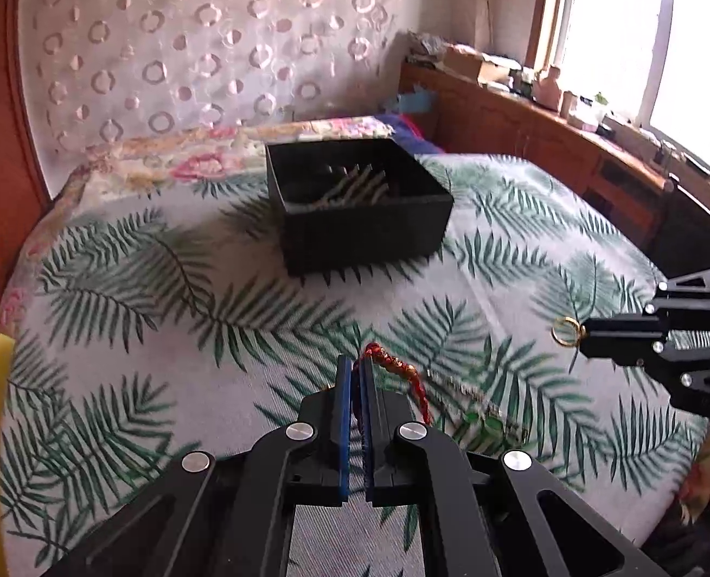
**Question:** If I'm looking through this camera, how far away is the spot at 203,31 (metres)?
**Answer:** 1.309 metres.

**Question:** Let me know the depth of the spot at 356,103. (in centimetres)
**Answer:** 200.3 centimetres.

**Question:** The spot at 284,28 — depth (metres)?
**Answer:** 1.492 metres.

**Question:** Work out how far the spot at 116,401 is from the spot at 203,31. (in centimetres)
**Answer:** 202.4 centimetres.

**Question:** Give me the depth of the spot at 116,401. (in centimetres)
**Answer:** 15.6 centimetres.

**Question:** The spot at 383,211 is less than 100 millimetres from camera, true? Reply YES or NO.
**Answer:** NO.

